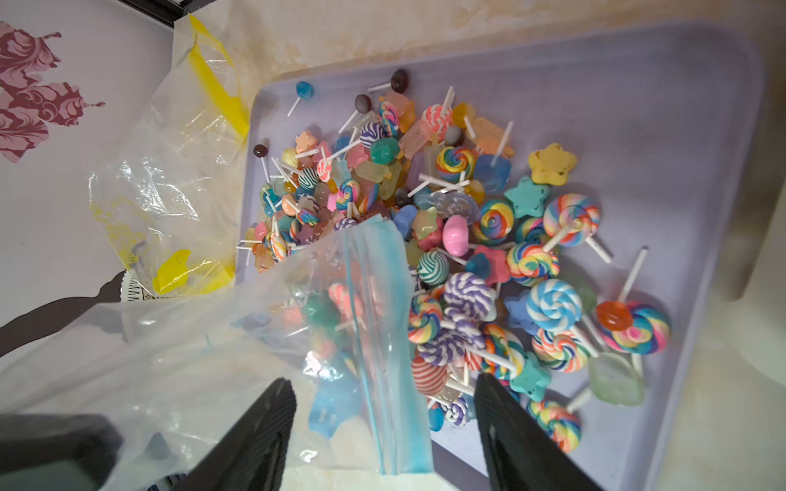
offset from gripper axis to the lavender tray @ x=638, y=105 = right by 13 cm / up by 8 cm
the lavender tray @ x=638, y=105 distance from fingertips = 18 cm
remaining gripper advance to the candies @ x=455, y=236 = 8 cm
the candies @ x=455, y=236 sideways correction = right by 4 cm
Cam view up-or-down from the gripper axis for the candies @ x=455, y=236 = up
